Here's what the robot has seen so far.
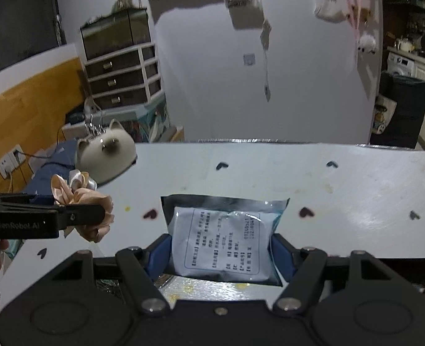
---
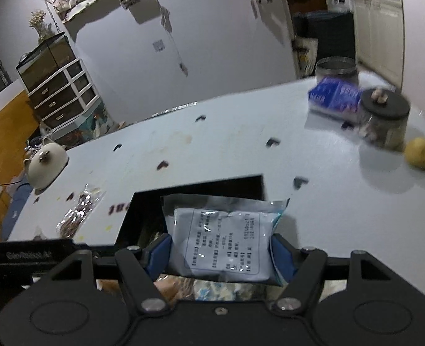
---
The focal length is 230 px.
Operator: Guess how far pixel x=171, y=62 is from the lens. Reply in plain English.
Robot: About 1148 millimetres from the camera.
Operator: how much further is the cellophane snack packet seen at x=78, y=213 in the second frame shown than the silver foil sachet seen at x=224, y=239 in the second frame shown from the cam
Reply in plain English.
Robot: 346 millimetres more distance.
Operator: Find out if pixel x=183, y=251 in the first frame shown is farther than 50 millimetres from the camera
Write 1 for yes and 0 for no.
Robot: 1
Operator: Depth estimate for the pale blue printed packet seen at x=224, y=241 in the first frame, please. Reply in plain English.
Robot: About 130 millimetres.
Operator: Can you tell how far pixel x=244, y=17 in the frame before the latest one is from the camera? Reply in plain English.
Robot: It's about 904 millimetres away.
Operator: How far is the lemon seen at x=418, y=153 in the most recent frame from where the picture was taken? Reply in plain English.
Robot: Maybe 261 millimetres.
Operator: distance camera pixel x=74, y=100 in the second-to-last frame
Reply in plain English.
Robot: Maybe 1195 millimetres.
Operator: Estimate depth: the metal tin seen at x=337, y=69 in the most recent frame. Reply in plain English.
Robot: Roughly 471 millimetres from the viewpoint.
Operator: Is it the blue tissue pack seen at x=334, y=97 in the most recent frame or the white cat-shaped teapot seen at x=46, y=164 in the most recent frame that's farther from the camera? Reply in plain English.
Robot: The white cat-shaped teapot lies farther out.
